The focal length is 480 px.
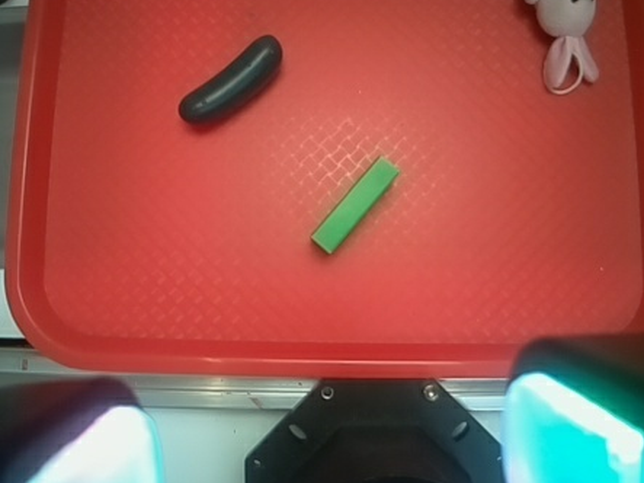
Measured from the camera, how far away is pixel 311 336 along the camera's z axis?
0.271 meters

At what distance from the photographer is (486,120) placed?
10.98 inches

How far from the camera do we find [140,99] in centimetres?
28.1

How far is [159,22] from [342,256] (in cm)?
17.9

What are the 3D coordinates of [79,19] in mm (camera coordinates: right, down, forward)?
(-148, -135, 285)

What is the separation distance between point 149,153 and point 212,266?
7.6 cm

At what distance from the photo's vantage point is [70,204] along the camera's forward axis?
10.88 inches

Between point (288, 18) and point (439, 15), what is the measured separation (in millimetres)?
91

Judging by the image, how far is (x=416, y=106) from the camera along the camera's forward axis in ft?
0.918

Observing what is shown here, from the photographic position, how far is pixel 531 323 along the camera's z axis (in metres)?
0.270

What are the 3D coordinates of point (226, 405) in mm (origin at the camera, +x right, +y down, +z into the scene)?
(-54, 92, 269)

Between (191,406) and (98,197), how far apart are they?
0.131 meters

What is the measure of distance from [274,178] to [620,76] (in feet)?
0.724

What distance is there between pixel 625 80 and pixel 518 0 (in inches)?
3.26

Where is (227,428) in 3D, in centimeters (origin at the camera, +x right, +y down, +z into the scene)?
(-5.3, 10.5, 26.9)

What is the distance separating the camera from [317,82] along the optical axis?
28.2cm

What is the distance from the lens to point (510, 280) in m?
0.272

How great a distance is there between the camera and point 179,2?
28.7 cm
